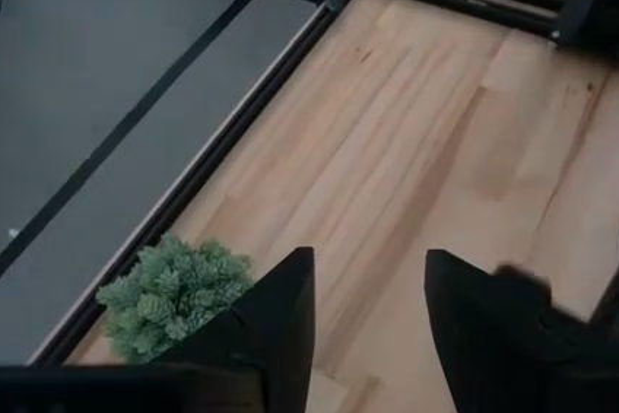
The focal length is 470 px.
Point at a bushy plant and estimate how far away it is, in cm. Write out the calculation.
Pixel: (186, 280)
Endpoints: (106, 333), (226, 249)
Apparent span = √((226 − 106)² + (333 − 249)²) = 146 px
True span ≈ 13.3 cm
Distance from the camera = focal length × true span / apparent span = 470 × 13.3 / 146 = 42.8 cm
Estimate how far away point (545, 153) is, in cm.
59.1
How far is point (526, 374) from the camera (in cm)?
6.1
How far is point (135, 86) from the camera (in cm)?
196.1
